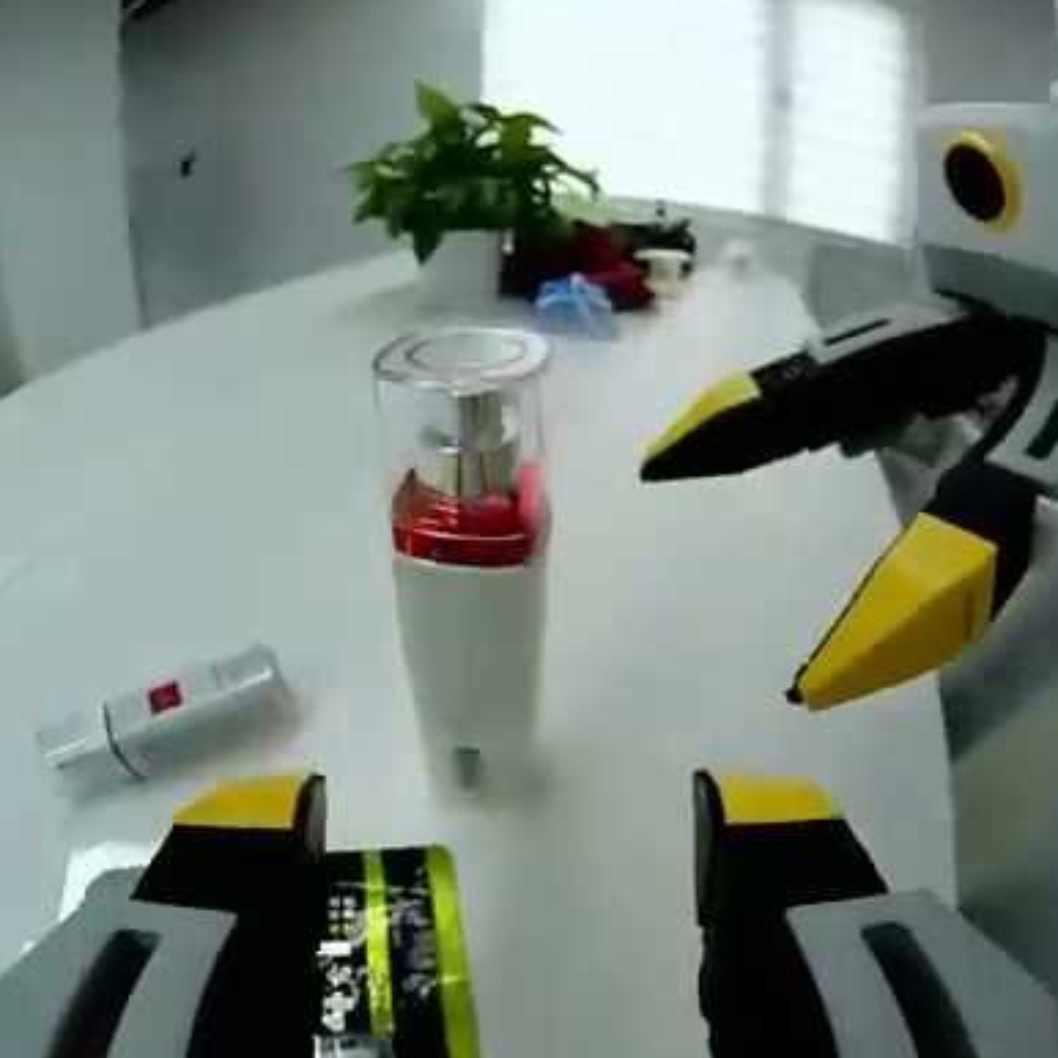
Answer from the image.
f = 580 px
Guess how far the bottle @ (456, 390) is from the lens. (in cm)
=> ~12.0 centimeters
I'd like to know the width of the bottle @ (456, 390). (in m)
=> ~0.038 meters
